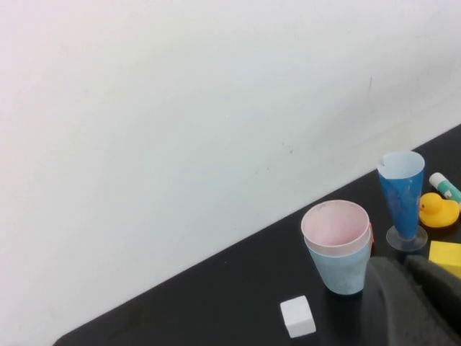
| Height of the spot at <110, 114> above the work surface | 28.7 cm |
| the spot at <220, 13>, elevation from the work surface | 34.9 cm |
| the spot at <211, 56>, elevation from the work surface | 30.4 cm |
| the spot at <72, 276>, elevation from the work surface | 8.7 cm |
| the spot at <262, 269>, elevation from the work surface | 0.0 cm |
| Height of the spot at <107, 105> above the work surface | 30.0 cm |
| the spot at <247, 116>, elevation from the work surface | 20.4 cm |
